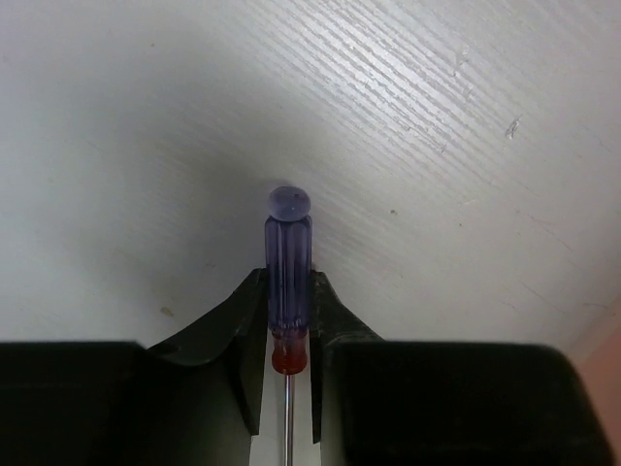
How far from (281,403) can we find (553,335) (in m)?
0.126

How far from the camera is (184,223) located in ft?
0.483

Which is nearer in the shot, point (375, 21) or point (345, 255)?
point (375, 21)

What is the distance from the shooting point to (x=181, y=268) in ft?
0.504

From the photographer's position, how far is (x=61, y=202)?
0.144 metres

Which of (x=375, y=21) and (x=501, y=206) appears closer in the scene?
(x=375, y=21)

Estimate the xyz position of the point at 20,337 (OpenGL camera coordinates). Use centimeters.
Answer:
(-12.3, -4.4, -16.4)

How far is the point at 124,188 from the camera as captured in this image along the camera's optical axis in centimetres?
14.3

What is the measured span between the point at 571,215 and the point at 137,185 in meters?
0.168

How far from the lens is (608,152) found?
14.1 centimetres

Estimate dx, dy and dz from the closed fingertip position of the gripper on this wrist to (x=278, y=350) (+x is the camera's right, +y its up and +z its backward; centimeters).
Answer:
(-0.4, -2.8, -0.1)

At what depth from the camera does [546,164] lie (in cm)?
14.2

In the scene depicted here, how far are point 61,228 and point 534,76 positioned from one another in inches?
7.24

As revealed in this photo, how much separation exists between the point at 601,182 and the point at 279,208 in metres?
0.124

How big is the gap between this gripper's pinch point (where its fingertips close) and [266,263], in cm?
1.2

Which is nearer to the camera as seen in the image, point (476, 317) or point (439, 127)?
point (439, 127)

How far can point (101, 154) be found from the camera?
0.454 ft

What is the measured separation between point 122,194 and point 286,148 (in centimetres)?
6.5

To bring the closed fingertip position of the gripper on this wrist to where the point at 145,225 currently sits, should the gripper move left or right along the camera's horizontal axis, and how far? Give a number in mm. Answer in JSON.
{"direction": "left", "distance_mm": 56}

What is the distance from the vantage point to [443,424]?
1.18 inches

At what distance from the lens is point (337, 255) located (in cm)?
15.3

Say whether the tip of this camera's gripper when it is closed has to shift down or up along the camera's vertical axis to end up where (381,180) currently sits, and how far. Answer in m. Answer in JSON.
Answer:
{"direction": "up", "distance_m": 0.038}

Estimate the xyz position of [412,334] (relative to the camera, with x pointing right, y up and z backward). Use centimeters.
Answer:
(4.8, -4.3, -16.6)

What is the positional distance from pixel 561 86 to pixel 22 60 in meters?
0.187

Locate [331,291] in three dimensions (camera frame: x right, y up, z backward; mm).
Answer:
(9, -17, -118)
